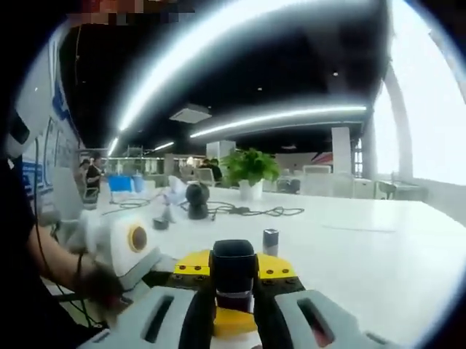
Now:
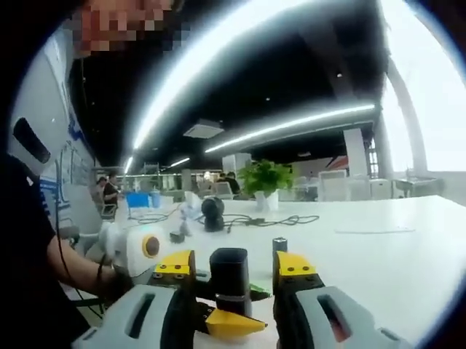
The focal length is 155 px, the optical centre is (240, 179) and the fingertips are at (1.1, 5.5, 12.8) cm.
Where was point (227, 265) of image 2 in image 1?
[231, 259]
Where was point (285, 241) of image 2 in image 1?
[277, 232]
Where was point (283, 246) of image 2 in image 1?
[274, 238]
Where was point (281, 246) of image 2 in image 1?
[272, 237]
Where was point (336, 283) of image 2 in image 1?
[317, 283]
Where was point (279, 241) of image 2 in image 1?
[270, 233]
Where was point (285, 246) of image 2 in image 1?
[276, 237]
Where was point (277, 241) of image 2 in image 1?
[268, 232]
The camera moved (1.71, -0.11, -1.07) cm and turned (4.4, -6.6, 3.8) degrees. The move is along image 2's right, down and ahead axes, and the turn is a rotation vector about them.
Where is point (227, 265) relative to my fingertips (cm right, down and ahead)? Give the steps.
Same point in image 1: (231, 259)
Lens distortion: noticeable, but triangulation still works here
Without the rotation = (231, 259) rotated by (-4.4, 6.6, -3.8) degrees = (255, 275)
Shift in x = 255 − 227 = 28 px
Pixels from centre = 255 − 240 = 15 px
Depth = (focal length × move right − pixels from centre × move ahead) ÷ shift = (155 × 1.71 − 15 × (-1.07)) ÷ 28 = (265.05 − (-16.05)) ÷ 28 = 281.1 ÷ 28 = 10.0 cm
Right of the camera ≈ -0.9 cm
Down from the camera ≈ 6.3 cm
Offset = (right, down, depth) − fingertips = (-0.9, 6.3, 10.0) − (1.1, 5.5, 12.8) = (-2.0, 0.8, -2.8) cm
Is that point where the fingertips would close? maybe
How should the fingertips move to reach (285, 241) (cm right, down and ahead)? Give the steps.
Same point in image 1: (277, 232)
Lens distortion: too large to triangulate
Depth by eye ≈ 25.0 cm
Right of the camera ≈ 8.1 cm
Down from the camera ≈ 11.0 cm
Offset = (right, down, depth) − fingertips = (8.1, 11.0, 25.0) − (1.1, 5.5, 12.8) = (7.0, 5.5, 12.2) cm
Is that point where the fingertips would close? no
